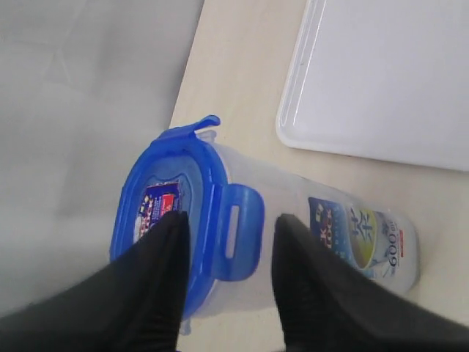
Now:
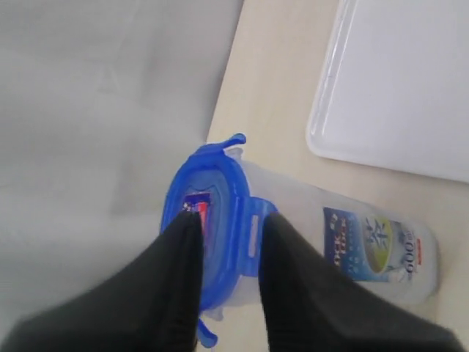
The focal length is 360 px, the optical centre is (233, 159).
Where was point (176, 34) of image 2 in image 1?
[134, 18]
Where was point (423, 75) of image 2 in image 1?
[401, 59]
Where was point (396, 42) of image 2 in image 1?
[372, 27]
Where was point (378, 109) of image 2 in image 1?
[354, 96]
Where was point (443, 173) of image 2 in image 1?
[426, 160]
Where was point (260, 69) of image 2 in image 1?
[225, 59]
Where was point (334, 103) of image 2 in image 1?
[306, 91]
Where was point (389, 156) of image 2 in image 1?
[367, 144]
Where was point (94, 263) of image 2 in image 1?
[38, 271]
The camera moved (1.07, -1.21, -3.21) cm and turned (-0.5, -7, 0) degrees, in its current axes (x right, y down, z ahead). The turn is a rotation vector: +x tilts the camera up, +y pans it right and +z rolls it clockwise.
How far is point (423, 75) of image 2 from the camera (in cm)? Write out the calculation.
In image 1: (401, 59)
Lens distortion: small
Without the rotation = (401, 59) rotated by (0.5, 7, 0) degrees = (459, 49)
Disparity in x = 459 - 423 = 36 px
Pixels from centre = 459 - 233 = 226 px
Depth = (focal length * move right - pixels from centre * move ahead) / disparity = (360 * 1.07 - 226 * (-3.21)) / 36 = (385.2 - (-725.46)) / 36 = 1110.66 / 36 = 30.9 cm
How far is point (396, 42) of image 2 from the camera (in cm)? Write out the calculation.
In image 1: (372, 27)
Lens distortion: small
Without the rotation = (372, 27) rotated by (0.5, 7, 0) degrees = (426, 16)
Disparity in x = 426 - 396 = 30 px
Pixels from centre = 426 - 233 = 193 px
Depth = (focal length * move right - pixels from centre * move ahead) / disparity = (360 * 1.07 - 193 * (-3.21)) / 30 = (385.2 - (-619.53)) / 30 = 1004.73 / 30 = 33.5 cm
